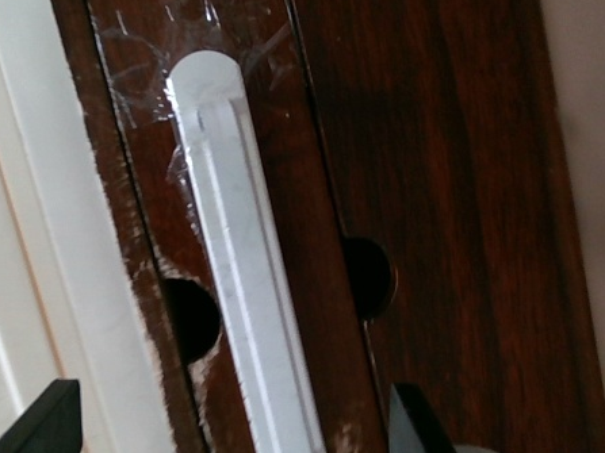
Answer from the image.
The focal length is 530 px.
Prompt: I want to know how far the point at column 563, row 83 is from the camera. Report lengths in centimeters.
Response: The depth is 24 cm.

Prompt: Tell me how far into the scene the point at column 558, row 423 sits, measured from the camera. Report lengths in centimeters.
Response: About 28 cm.

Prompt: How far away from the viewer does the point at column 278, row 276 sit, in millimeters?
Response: Estimated at 211 mm.

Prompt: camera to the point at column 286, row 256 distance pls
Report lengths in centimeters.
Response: The depth is 23 cm.

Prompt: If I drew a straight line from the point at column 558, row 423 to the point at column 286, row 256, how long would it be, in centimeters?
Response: Estimated: 17 cm.

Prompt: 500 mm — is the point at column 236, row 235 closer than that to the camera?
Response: Yep

